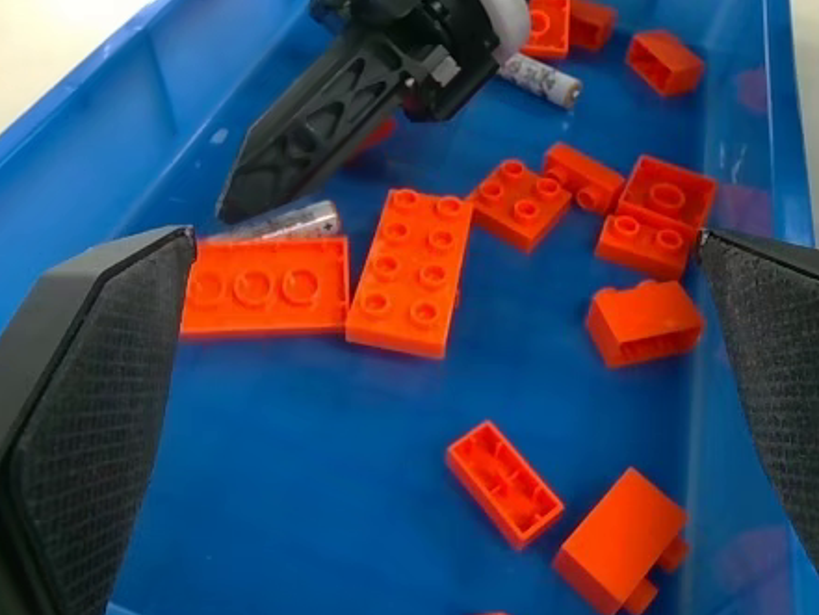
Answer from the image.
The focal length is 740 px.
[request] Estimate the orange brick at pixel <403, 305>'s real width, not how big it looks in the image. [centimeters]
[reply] I'd estimate 2.9 cm.
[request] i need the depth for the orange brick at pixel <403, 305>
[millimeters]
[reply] The orange brick at pixel <403, 305> sits about 220 mm away.
